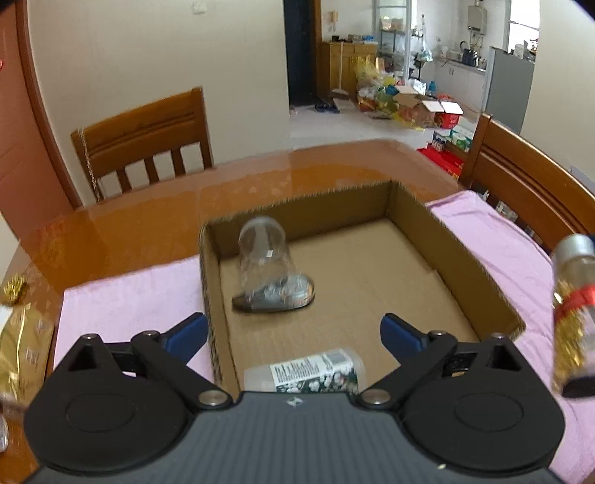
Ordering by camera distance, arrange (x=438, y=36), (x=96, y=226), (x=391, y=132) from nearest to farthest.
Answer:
(x=96, y=226) < (x=391, y=132) < (x=438, y=36)

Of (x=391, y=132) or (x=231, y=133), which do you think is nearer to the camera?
(x=231, y=133)

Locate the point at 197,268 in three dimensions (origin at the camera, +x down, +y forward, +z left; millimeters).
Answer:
(23, 339, 123)

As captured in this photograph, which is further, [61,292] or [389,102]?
[389,102]

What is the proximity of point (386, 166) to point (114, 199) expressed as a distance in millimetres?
563

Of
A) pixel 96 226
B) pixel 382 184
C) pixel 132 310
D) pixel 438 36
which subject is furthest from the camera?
pixel 438 36

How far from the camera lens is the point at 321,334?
26.0cm

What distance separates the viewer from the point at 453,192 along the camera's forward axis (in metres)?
0.450

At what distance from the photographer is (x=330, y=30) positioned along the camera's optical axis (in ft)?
9.432

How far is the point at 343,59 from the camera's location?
2.968 metres

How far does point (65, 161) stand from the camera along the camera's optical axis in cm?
148.7

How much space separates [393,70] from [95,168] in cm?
404.7

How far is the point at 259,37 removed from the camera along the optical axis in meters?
1.464

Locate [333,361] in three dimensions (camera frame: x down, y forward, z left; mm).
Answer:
(83, 195, -30)

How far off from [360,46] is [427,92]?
3.913 ft

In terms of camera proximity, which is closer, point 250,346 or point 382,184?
point 250,346

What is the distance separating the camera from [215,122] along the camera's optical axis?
1818mm

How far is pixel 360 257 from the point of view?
330 mm

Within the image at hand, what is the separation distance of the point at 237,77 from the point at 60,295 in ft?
6.016

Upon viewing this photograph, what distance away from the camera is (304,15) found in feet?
9.084

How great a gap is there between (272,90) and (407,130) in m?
1.679

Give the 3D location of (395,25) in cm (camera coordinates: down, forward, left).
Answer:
(-318.1, 275.9, -143.5)

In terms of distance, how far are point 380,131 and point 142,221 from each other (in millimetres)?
2735
